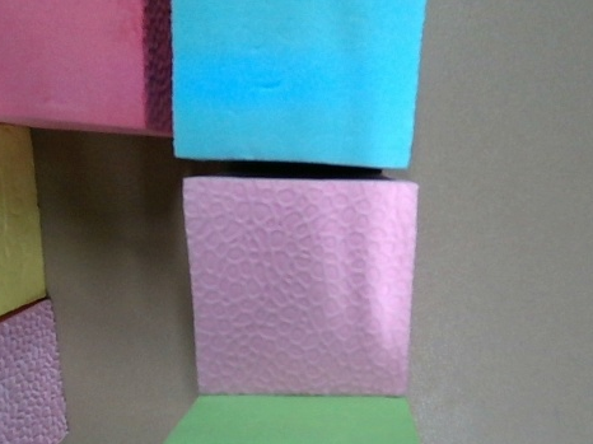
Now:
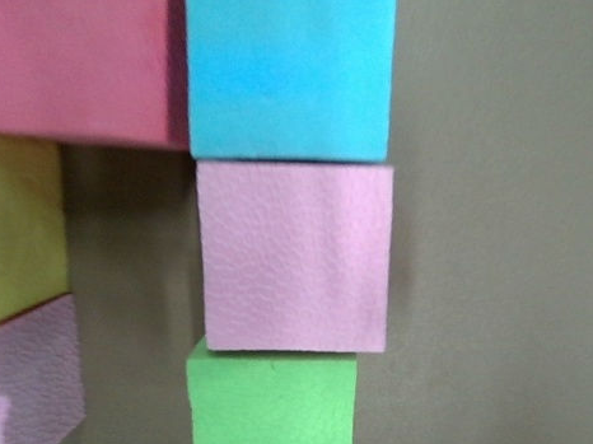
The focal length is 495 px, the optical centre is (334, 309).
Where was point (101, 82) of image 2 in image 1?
[64, 53]
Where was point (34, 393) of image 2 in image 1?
[4, 416]
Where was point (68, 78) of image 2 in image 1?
[23, 48]
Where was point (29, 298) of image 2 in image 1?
out of view
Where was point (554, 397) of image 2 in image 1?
[588, 416]
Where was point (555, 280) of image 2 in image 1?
out of view
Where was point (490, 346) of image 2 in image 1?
[518, 360]
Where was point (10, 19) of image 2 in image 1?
out of view
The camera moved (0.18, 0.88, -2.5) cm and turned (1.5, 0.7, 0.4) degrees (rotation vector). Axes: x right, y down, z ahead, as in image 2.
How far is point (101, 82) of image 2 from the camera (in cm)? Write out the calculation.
In image 1: (64, 53)
Lens distortion: small
Without the rotation = (64, 53) rotated by (-1.5, -0.7, -0.4) degrees = (58, 69)
Disparity in x = 58 - 101 = -43 px
Pixels from centre = 58 - 334 = -276 px
Depth = (focal length * move right - pixels from centre * move ahead) / disparity = (495 * 0.18 - (-276) * (-2.5)) / (-43) = (89.1 - 690) / (-43) = -600.9 / (-43) = 14.0 cm
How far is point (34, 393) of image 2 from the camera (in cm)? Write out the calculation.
In image 1: (4, 416)
Lens distortion: small
Without the rotation = (4, 416) rotated by (-1.5, -0.7, -0.4) degrees = (-6, 433)
Disparity in x = -6 - 34 = -40 px
Pixels from centre = -6 - 334 = -340 px
Depth = (focal length * move right - pixels from centre * move ahead) / disparity = (495 * 0.18 - (-340) * (-2.5)) / (-40) = (89.1 - 850) / (-40) = -760.9 / (-40) = 19.0 cm
